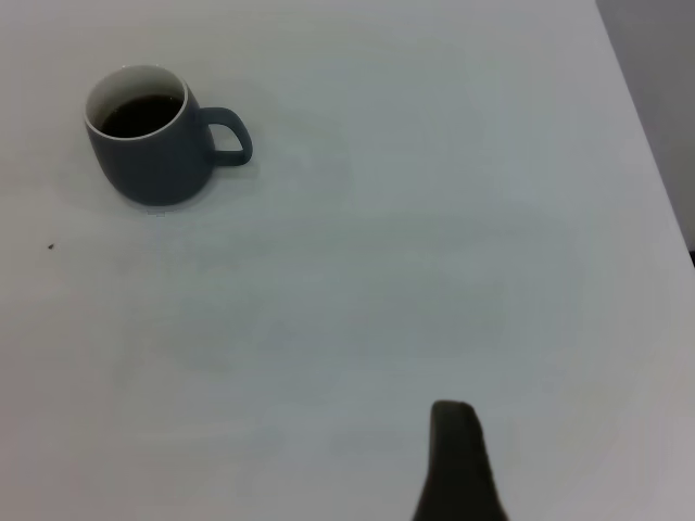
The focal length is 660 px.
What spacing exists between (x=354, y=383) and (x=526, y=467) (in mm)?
134

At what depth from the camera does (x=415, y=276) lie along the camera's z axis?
0.539 meters

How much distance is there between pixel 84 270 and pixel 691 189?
0.717 meters

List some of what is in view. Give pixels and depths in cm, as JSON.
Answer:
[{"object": "cup", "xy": [147, 163], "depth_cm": 52.8}]

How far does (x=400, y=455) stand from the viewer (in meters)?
0.470

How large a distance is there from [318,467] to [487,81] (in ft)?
1.303

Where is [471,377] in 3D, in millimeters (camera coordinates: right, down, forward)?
(98, 84, 498)

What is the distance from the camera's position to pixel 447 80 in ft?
2.109

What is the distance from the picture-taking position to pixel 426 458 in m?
0.466

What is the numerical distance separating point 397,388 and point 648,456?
0.181m

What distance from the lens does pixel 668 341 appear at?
0.512 m

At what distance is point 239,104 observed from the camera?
628 millimetres

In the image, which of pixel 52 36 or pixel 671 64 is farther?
pixel 671 64

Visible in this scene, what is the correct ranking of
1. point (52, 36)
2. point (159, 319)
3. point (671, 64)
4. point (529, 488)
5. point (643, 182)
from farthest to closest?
point (671, 64) > point (52, 36) > point (643, 182) > point (159, 319) > point (529, 488)

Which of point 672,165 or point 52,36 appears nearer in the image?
point 52,36

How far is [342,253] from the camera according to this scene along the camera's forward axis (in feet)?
1.805

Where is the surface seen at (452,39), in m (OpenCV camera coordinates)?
(0.111, -0.228, 0.669)

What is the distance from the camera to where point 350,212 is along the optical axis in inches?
22.43
